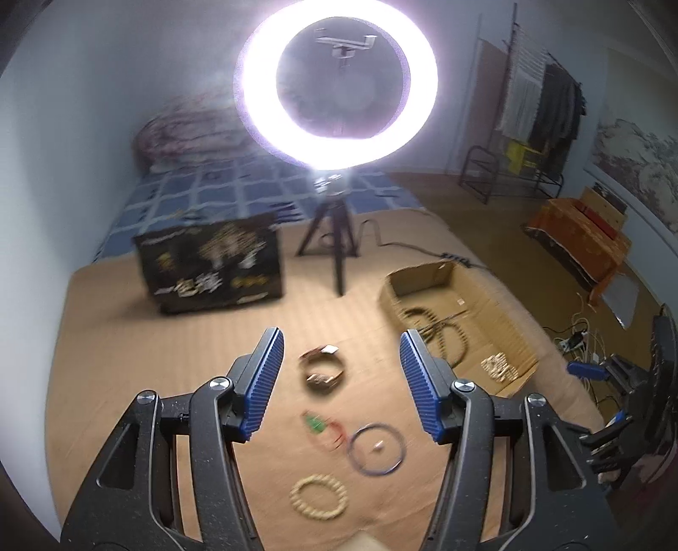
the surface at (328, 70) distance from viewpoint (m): 0.277
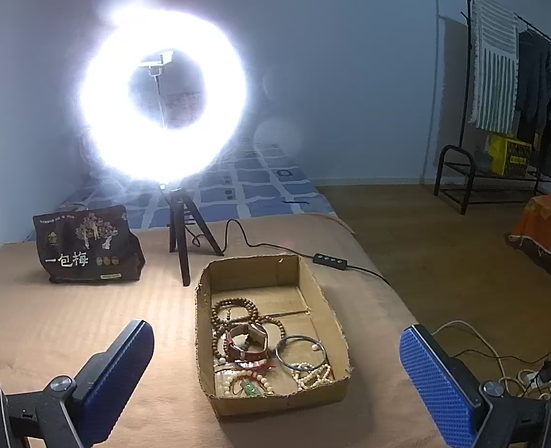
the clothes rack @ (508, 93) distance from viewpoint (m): 1.409
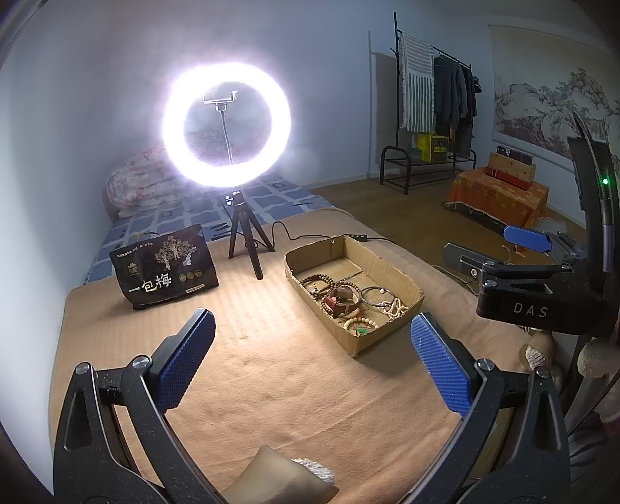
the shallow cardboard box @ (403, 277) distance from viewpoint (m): 0.439
